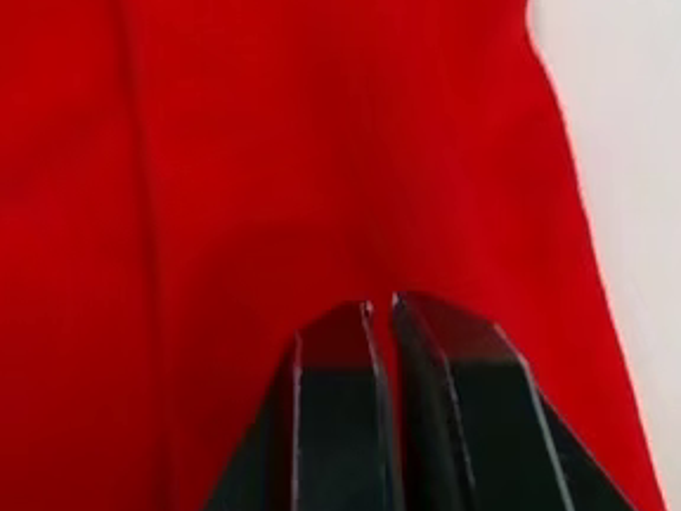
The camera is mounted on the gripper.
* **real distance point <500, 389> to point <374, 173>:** 62mm.
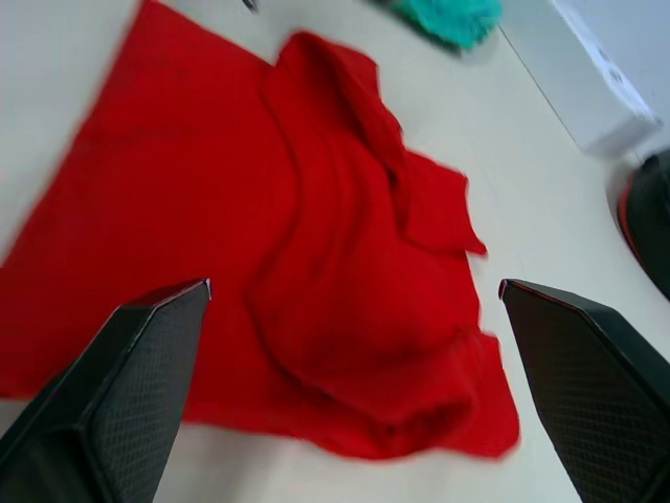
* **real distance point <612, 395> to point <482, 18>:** 459mm.
